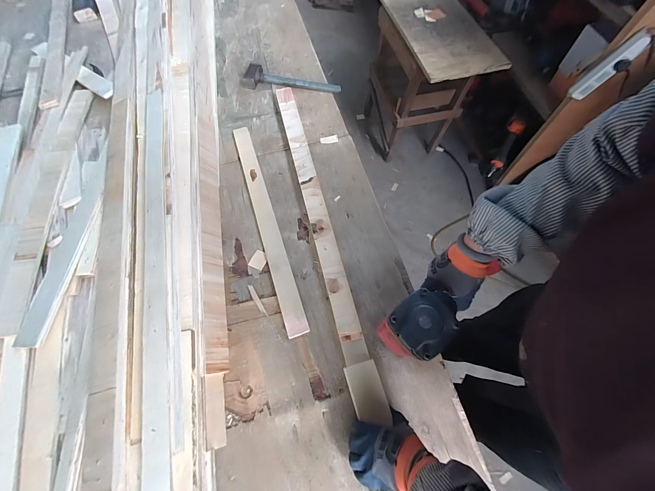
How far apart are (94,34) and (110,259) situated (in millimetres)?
1095

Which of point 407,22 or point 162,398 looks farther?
point 407,22

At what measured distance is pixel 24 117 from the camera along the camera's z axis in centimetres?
84.0

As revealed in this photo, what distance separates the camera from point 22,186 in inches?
26.47

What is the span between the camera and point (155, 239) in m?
0.541

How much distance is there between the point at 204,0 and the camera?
1.084 metres

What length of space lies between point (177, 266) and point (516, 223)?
0.562 meters

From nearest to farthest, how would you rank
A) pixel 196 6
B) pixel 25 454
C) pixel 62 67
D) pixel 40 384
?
pixel 25 454
pixel 40 384
pixel 62 67
pixel 196 6

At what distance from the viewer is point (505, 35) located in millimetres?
1137

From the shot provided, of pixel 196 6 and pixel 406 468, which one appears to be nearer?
pixel 406 468

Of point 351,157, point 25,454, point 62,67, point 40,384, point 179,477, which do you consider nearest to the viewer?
point 179,477

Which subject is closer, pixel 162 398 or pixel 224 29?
pixel 162 398

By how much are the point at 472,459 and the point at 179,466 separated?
0.488 meters

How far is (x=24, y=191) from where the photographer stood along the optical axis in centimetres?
66.5

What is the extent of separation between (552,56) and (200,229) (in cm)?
136.9

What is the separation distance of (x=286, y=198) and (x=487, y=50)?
0.978 m

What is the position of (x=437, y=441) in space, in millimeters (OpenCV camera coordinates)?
(204, 364, 519)

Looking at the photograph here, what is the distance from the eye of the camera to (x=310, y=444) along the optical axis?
1.693 feet

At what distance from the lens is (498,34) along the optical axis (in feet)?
3.751

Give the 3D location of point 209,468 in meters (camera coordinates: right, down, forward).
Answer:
(-0.202, 0.381, 0.478)

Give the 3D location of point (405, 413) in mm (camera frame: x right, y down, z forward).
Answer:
(149, 323, 536)

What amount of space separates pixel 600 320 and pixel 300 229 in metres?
0.574

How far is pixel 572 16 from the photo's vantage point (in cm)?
106.6
